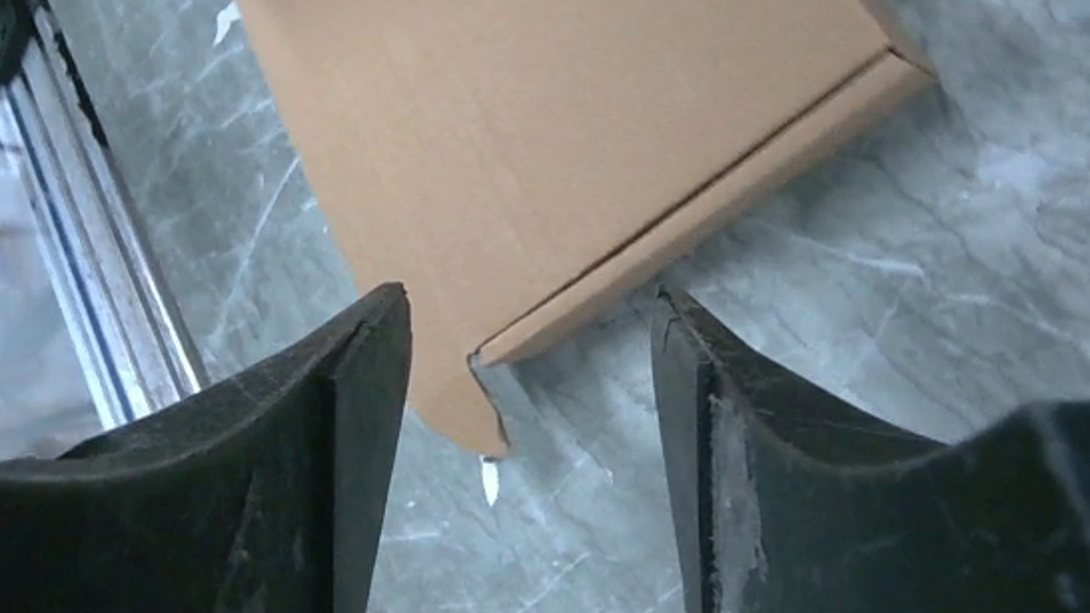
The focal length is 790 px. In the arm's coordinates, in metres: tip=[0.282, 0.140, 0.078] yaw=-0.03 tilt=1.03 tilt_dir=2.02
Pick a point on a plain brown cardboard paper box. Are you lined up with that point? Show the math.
Plain brown cardboard paper box: pixel (553, 26)
Where the gripper would land, going straight down: (716, 268)
Gap right in the picture ≈ -0.030 m
Gap up in the picture ≈ 0.061 m
Picture right, in the arm's axes = (cos(yaw), sin(yaw)) = (cos(-0.03), sin(-0.03)) = (1.000, -0.030)
Picture up, in the arm's axes = (-sin(yaw), cos(yaw)) = (0.030, 1.000)
Move = gap right · picture right + gap up · picture up = -0.030 · (1.000, -0.030) + 0.061 · (0.030, 1.000) = (-0.028, 0.062) m
Target = tip + move = (0.282, 0.140) + (-0.028, 0.062) = (0.254, 0.202) m
Distance to move = √((-0.028)² + 0.062²) = 0.068 m
Lined up (within 0.02 m)? 0.068 ≥ 0.02, so no
